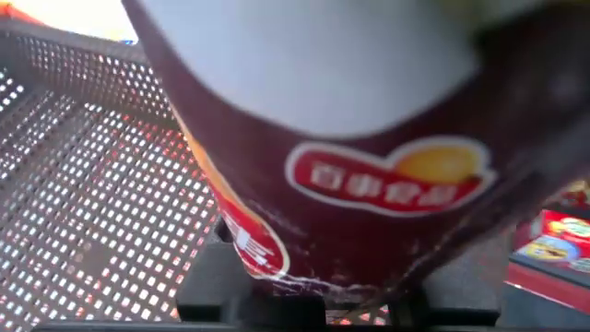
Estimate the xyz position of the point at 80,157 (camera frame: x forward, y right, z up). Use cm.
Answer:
(31.6, -23.0, 1.1)

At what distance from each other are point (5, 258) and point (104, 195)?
0.108 m

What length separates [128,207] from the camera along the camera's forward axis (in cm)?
29.1

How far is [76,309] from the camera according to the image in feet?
0.858

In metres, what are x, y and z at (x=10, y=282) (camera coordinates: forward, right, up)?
(0.277, -0.268, -0.108)

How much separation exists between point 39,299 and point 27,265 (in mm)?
37

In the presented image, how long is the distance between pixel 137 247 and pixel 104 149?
0.116 metres

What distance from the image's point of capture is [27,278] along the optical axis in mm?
277

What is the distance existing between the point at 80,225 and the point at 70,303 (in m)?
0.070

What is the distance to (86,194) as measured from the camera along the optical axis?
299 millimetres

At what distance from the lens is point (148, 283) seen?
0.861 ft

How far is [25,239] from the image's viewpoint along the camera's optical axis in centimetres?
29.2

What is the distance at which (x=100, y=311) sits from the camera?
0.850 feet

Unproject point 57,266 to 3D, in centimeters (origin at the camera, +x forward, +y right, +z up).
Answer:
(27.7, -22.4, -9.3)

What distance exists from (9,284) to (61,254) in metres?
0.052

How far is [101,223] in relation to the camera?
287 millimetres

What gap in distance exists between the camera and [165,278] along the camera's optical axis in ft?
0.860

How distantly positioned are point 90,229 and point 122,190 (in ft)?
0.148
